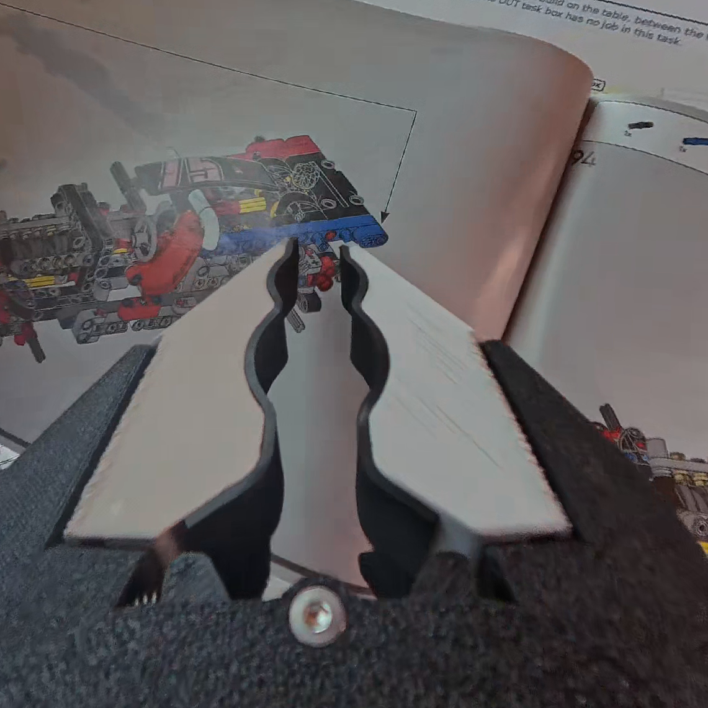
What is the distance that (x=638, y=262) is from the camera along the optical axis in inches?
6.64

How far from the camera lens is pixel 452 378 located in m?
0.09

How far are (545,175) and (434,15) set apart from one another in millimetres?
92

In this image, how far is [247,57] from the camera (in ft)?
0.56

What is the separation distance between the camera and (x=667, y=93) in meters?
0.18

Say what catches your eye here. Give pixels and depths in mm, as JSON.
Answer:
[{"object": "open booklet", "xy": [694, 311], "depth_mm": 166}]

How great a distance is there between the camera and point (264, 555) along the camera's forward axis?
18.9 centimetres

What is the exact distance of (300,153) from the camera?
173 millimetres

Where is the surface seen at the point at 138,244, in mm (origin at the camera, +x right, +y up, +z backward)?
(-82, 43, -181)

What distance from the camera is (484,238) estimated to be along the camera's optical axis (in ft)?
0.56

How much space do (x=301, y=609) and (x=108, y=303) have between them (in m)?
0.16

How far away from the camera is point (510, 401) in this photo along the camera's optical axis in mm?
86

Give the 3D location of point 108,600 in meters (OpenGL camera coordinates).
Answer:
(-0.028, -0.027, -0.059)
